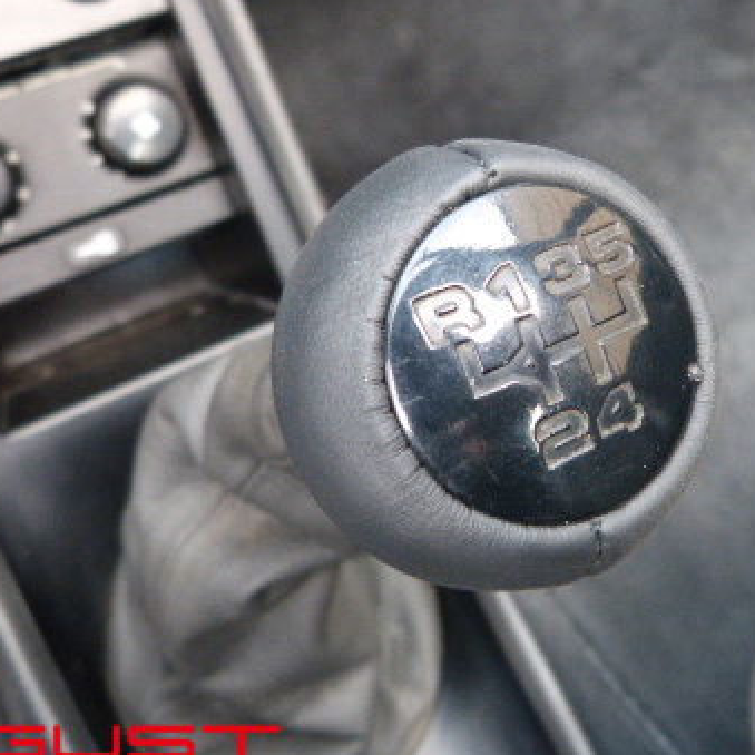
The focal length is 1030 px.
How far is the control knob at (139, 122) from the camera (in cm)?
33.6
